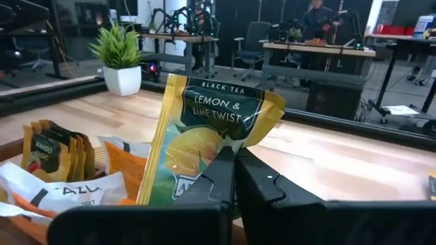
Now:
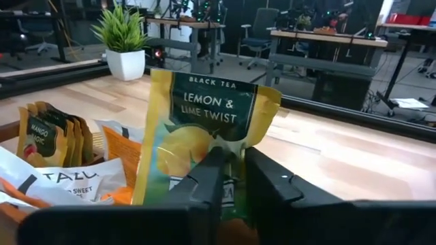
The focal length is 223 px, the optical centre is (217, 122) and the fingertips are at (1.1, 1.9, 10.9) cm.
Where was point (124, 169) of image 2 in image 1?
[125, 182]
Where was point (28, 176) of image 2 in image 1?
[40, 190]
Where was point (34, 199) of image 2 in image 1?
[46, 211]
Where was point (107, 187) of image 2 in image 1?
[109, 200]
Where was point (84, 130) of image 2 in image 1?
[86, 146]
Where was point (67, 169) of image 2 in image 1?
[71, 183]
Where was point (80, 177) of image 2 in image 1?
[84, 191]
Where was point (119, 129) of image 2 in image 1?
[121, 144]
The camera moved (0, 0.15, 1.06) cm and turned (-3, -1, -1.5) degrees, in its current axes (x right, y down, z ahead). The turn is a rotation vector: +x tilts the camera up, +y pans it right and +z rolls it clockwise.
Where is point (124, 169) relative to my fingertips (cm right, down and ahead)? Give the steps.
Same point in image 1: (125, 182)
Lens distortion: small
Without the rotation = (125, 182) rotated by (3, 1, 1.5) degrees = (129, 167)
Shift in x = 129 - 124 = 5 px, too small to triangulate
Depth ≈ 17.2 cm
Right of the camera = (x - centre x) · depth / focal length = (124 - 217) · 17.2 / 223 = -7.2 cm
Down from the camera = (y - centre y) · depth / focal length = (169 - 122) · 17.2 / 223 = 3.6 cm
From the fingertips = (right, down, depth) - fingertips = (-7.2, 3.6, 17.2) - (1.1, 1.9, 10.9) = (-8.3, 1.7, 6.3) cm
Would closing now pinch that exact spot? no
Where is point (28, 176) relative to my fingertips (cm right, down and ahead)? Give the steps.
Same point in image 1: (40, 190)
Lens distortion: small
Without the rotation = (40, 190) rotated by (3, 1, 1.5) degrees = (47, 172)
Shift in x = 47 - 28 = 19 px
Pixels from centre = 47 - 217 = -170 px
Depth = (focal length · move right - pixels from centre · move ahead) / shift = (223 · 0 - (-170) · 1.06) / 19 = (0 - (-180.2)) / 19 = 180.2 / 19 = 9.5 cm
Right of the camera = (x - centre x) · depth / focal length = (28 - 217) · 9.5 / 223 = -8.1 cm
Down from the camera = (y - centre y) · depth / focal length = (176 - 122) · 9.5 / 223 = 2.3 cm
From the fingertips = (right, down, depth) - fingertips = (-8.1, 2.3, 9.5) - (1.1, 1.9, 10.9) = (-9.2, 0.4, -1.4) cm
Would closing now pinch that exact spot? no
